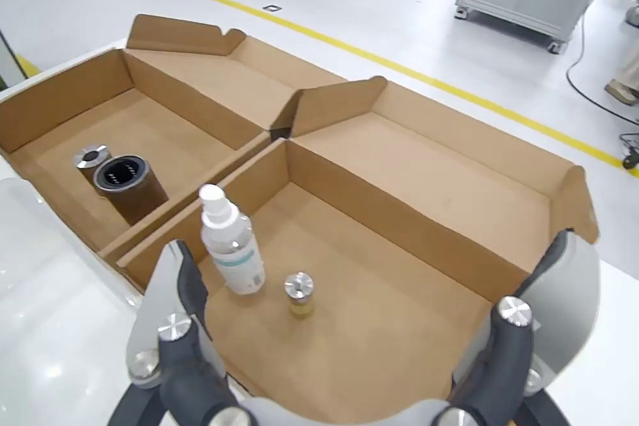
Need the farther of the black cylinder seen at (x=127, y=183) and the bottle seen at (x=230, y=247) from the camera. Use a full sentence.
Given the black cylinder seen at (x=127, y=183) and the bottle seen at (x=230, y=247), the farther one from the lens is the black cylinder.
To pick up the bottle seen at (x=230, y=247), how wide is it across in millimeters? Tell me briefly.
The bottle seen at (x=230, y=247) has a width of 38 mm.
